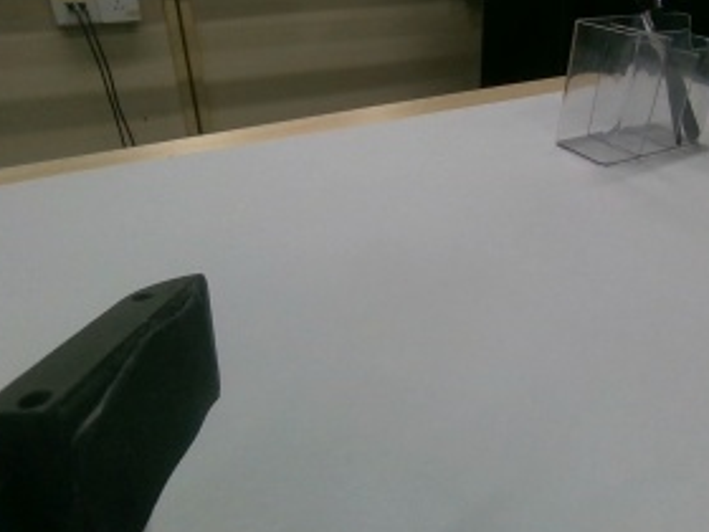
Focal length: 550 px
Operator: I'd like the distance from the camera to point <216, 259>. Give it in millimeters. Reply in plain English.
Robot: The camera is separated from point <216, 259> by 314 mm.
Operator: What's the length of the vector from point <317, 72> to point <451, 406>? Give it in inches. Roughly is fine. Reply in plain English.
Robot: Between point <317, 72> and point <451, 406>, the distance is 61 in.
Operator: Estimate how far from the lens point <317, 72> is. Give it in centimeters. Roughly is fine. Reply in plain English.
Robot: The camera is separated from point <317, 72> by 162 cm.
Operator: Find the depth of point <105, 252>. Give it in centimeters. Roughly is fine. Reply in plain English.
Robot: The distance from the camera to point <105, 252> is 32 cm.
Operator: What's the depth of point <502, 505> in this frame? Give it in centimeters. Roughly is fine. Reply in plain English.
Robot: The z-distance from the camera to point <502, 505> is 18 cm.
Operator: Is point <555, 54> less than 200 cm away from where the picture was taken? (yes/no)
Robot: Yes
